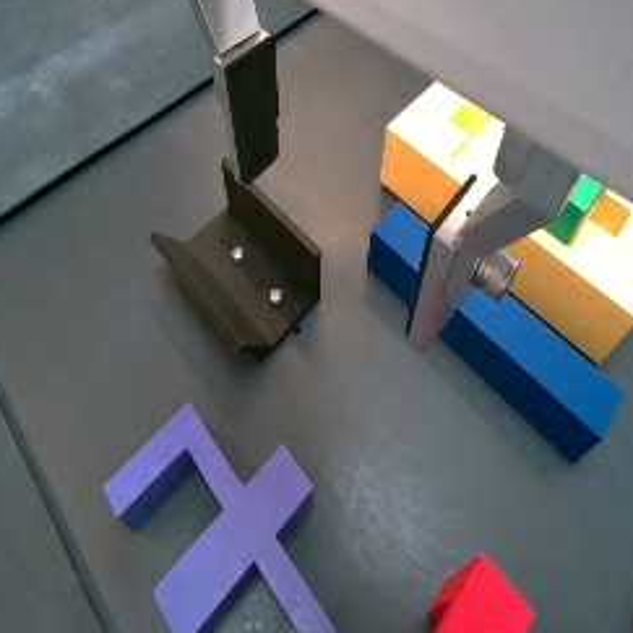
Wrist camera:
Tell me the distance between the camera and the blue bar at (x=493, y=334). roughly 301 mm
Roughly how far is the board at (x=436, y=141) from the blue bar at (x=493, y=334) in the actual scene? roughly 146 mm
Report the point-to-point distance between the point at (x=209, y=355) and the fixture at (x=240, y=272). roughly 65 mm
